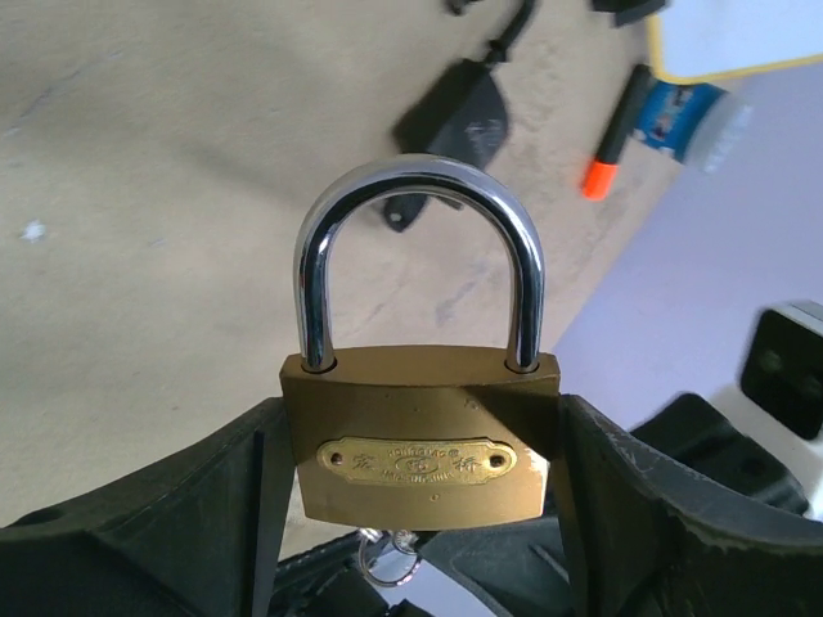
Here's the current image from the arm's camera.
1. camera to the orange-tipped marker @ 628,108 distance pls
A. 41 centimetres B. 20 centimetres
A. 41 centimetres
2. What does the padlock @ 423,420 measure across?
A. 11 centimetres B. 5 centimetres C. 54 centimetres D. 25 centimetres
B. 5 centimetres
